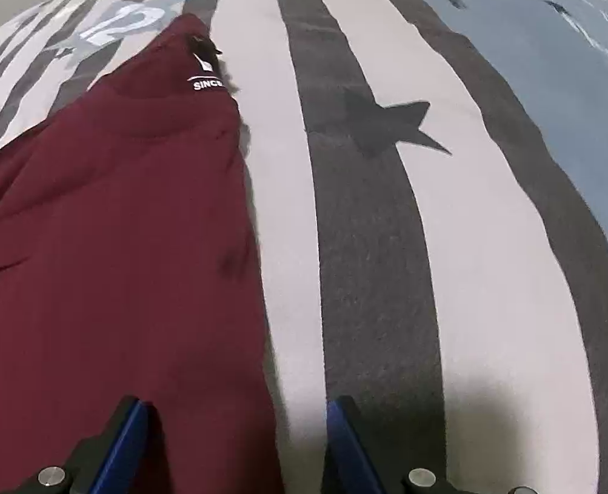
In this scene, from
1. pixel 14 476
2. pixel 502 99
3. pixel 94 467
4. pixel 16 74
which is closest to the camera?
pixel 94 467

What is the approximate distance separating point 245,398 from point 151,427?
3.5 centimetres

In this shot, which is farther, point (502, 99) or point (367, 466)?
point (502, 99)

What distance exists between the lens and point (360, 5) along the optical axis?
11.98 inches

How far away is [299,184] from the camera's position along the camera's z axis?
0.176 metres

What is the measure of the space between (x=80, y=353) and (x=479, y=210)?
18.4 cm

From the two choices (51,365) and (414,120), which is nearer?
(51,365)

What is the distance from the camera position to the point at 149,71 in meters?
0.211

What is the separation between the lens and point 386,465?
7.6 centimetres

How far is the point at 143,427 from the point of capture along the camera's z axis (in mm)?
101

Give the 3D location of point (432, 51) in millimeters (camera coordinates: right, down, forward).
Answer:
(102, -150, 247)

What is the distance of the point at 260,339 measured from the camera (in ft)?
0.429

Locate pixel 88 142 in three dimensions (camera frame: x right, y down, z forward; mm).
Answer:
(-122, -66, 188)

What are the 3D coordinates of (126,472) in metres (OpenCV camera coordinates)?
(-0.046, 0.060, 0.079)

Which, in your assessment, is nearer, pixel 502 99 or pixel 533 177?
pixel 533 177

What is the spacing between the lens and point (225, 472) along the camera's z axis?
0.103 meters

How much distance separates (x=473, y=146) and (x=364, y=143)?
2.43 inches

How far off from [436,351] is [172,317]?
99 mm

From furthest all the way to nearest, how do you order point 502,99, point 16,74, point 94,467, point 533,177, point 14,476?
point 16,74 > point 502,99 > point 533,177 > point 14,476 > point 94,467

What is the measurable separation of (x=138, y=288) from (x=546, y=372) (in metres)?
0.168

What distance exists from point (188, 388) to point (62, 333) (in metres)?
0.064

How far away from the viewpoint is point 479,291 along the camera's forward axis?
0.458ft

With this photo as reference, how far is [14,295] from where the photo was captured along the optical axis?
141 millimetres
